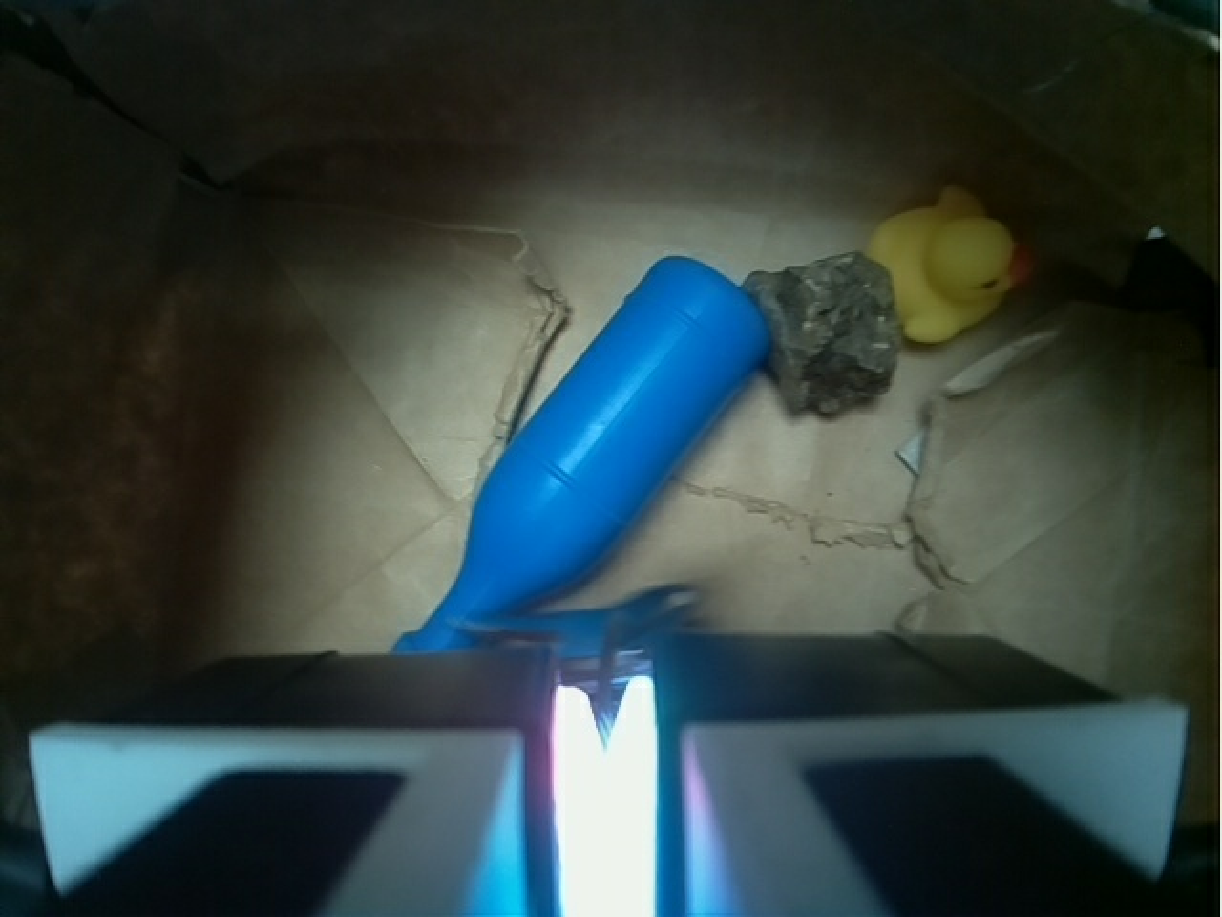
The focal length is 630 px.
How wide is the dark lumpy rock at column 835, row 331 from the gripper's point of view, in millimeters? 28 millimeters
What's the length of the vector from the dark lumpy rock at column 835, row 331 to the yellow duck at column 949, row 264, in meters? 0.030 meters
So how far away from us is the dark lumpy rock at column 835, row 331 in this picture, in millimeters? 132 millimeters
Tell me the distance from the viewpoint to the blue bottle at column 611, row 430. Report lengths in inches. 5.2 inches
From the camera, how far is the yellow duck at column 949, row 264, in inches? 5.2 inches
